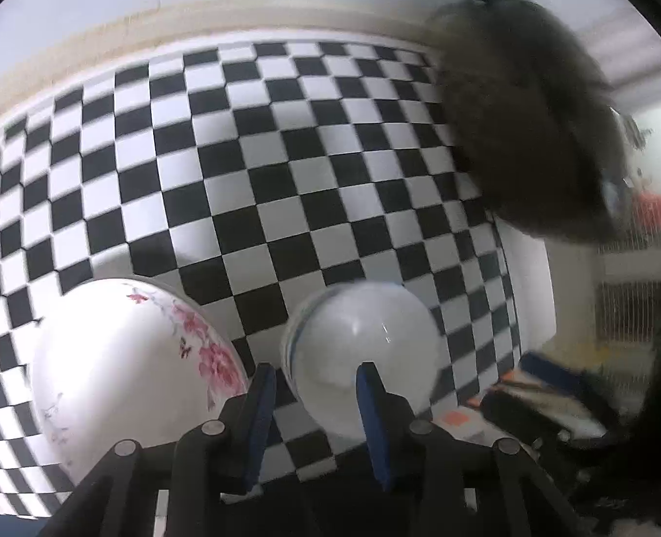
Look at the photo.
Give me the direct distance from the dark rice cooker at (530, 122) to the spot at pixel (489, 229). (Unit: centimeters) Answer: About 19.5 centimeters apart.
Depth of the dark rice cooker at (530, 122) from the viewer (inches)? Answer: Somewhere near 9.2 inches.
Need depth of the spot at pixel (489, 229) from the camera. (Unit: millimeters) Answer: Close to 402 millimeters.
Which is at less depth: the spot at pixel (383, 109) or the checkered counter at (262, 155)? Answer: That's the checkered counter at (262, 155).
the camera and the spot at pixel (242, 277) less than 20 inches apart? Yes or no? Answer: yes
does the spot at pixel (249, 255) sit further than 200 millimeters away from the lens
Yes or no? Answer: yes
